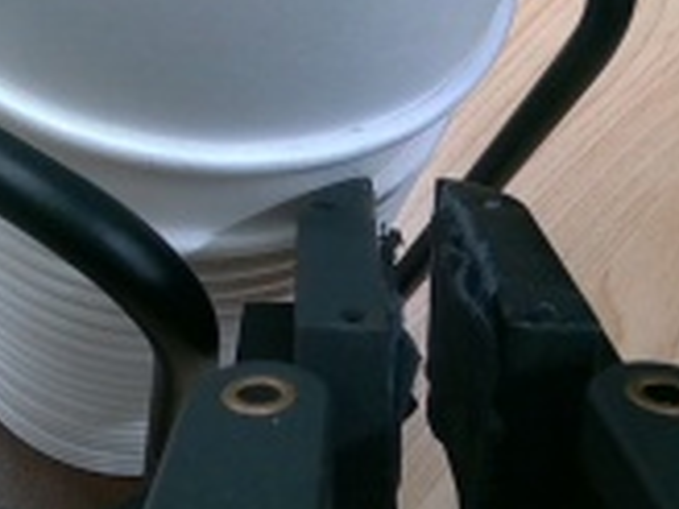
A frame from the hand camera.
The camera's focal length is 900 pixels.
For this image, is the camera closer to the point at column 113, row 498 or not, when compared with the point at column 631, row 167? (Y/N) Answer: Y
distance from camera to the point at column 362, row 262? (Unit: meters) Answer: About 0.080 meters
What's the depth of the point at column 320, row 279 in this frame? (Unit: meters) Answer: About 0.078 meters
